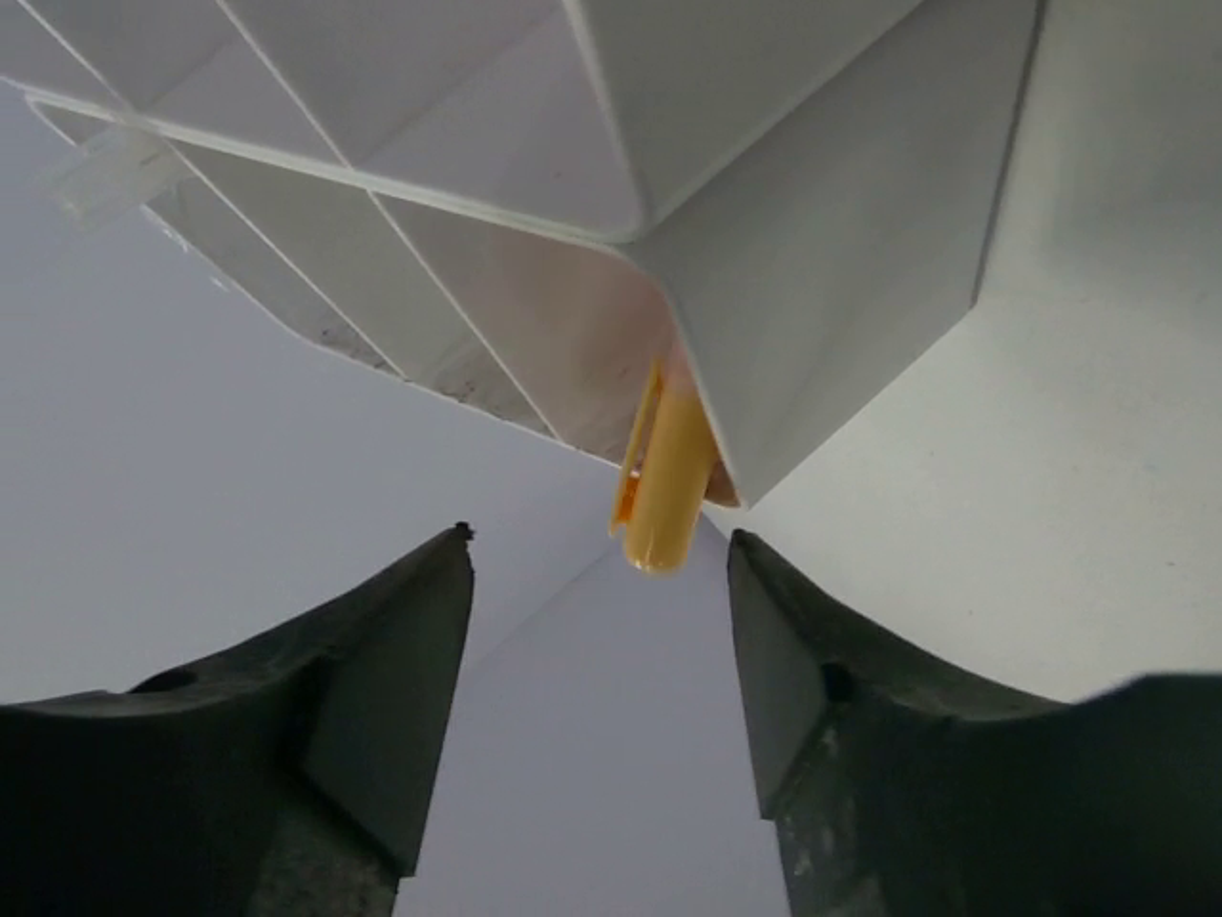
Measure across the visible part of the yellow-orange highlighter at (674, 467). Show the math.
True span ≈ 2.0 cm
Edges: (626, 454), (711, 478)
Apparent span = √((711 - 626)² + (478 - 454)²) = 88 px
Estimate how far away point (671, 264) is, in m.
0.09
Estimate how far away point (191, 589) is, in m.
0.60
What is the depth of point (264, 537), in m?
0.61
